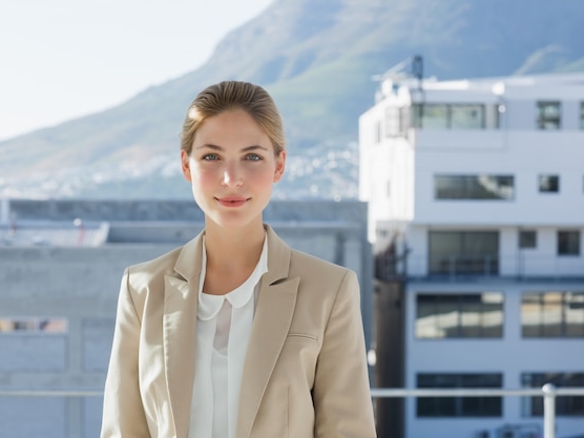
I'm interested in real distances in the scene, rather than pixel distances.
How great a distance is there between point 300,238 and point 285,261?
51.5ft

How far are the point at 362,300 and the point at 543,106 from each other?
9.07 metres

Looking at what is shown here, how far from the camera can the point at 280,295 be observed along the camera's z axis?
4.60 ft

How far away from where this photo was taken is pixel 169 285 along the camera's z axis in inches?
56.7

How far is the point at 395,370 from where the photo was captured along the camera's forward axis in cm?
2741

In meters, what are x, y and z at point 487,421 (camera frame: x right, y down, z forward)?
(5.12, 5.30, 25.40)

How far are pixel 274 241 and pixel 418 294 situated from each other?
25.1m

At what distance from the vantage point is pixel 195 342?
1.40 metres

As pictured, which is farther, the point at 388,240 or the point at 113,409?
the point at 388,240

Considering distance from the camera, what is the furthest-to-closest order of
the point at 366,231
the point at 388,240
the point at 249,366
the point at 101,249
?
the point at 388,240 → the point at 366,231 → the point at 101,249 → the point at 249,366

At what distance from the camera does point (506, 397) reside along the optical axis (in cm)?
2501

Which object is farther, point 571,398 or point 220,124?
point 571,398

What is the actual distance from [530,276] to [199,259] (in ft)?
85.2

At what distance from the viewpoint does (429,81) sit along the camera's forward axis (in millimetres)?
34761

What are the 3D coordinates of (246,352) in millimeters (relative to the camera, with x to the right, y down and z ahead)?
(-65, 189, 1379)

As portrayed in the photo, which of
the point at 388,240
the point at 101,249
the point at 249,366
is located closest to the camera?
the point at 249,366

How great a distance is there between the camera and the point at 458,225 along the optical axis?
26.5 m

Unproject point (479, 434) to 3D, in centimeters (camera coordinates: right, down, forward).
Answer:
(489, 562, 2535)

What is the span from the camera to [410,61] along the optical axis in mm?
29820

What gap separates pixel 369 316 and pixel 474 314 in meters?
6.22

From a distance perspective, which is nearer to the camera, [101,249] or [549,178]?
[101,249]

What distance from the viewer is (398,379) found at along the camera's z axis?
27022mm

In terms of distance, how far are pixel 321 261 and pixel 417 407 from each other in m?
24.4
